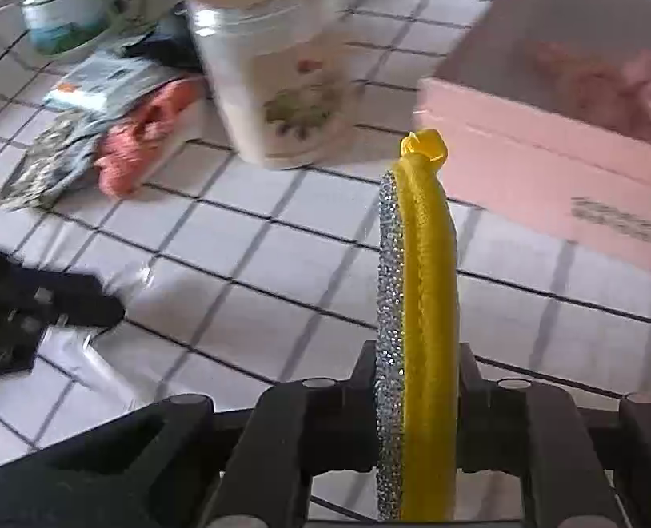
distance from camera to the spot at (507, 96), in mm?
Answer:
309 mm
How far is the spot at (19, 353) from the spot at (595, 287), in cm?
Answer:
23.3 cm
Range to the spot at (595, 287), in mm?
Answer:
241 mm
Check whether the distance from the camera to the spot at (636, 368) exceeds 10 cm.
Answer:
Yep
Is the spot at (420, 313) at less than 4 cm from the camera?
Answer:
Nope
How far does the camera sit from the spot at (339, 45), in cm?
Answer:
27.5 cm
